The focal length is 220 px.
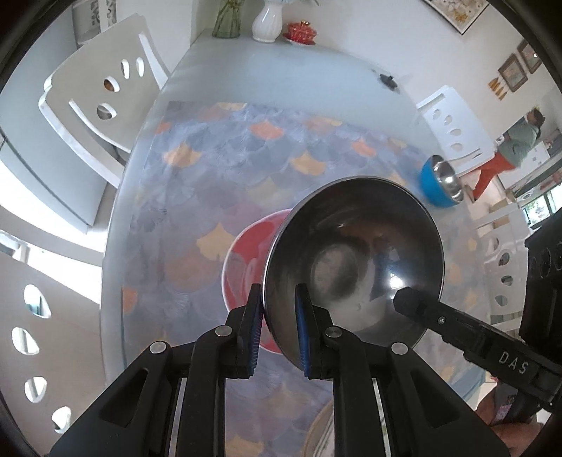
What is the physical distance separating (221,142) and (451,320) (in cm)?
32.2

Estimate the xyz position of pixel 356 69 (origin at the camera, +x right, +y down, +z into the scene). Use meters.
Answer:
(0.257, -0.547, 0.527)

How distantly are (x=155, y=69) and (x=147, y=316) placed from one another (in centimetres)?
53.8

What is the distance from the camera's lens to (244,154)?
0.286 meters

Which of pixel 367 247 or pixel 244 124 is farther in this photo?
pixel 244 124

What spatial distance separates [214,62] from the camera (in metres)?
0.365

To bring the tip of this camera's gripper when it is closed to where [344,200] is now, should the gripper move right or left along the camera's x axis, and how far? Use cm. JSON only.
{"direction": "right", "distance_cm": 4.0}

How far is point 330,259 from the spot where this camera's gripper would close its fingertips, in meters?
0.051

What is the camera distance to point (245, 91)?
34.0 centimetres

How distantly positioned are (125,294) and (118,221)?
89mm

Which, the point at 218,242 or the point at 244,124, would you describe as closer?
the point at 218,242

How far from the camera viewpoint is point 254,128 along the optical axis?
1.011 ft

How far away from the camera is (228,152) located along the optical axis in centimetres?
28.0

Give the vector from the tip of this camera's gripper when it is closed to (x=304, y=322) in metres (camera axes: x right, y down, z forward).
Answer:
(0.011, 0.002, -0.045)

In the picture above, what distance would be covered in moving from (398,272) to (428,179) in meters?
0.315

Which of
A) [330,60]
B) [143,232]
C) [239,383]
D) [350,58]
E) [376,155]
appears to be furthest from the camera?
[350,58]

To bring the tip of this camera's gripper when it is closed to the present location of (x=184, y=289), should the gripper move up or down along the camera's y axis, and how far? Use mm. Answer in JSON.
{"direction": "down", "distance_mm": 23}

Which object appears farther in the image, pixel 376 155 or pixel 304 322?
pixel 376 155

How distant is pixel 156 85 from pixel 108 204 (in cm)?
77.2

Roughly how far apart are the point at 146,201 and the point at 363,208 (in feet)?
0.783

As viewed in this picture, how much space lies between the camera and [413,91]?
626mm

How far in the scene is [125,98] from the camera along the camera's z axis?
0.902ft

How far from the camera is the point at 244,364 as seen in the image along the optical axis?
0.210 feet

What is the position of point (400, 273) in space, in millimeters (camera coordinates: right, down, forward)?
(86, 28, 134)

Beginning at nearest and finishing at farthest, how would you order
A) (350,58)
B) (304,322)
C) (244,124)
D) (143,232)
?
(304,322), (143,232), (244,124), (350,58)

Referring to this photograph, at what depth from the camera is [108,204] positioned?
0.835m

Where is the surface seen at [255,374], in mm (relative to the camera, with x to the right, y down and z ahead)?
(-25, 149, 195)
